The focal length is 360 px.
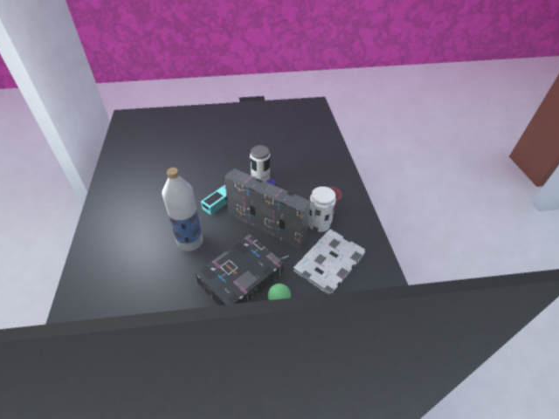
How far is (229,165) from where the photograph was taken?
1506 millimetres

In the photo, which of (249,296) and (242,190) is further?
(242,190)

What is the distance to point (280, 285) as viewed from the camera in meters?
1.049

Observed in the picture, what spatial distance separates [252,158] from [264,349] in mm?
837

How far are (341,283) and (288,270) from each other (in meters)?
0.167

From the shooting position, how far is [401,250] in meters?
2.094

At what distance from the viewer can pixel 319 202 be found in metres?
1.168

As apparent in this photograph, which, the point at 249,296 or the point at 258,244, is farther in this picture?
the point at 258,244

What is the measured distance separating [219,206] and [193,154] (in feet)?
1.167

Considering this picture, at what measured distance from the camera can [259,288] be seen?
107.9cm

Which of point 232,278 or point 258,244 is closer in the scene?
point 232,278

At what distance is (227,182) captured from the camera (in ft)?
3.911

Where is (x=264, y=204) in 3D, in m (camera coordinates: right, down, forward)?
(-0.050, -0.015, 1.164)

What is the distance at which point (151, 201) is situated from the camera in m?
1.354

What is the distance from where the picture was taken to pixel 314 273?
44.45 inches

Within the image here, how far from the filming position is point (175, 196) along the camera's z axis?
102.5 cm

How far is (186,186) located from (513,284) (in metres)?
0.806

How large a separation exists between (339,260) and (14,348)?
34.41 inches

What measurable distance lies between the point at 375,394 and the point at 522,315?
404 millimetres

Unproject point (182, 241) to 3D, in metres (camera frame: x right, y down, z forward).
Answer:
(-0.315, 0.103, 1.162)

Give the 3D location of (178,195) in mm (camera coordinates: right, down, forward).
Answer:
(-288, -41, 1025)
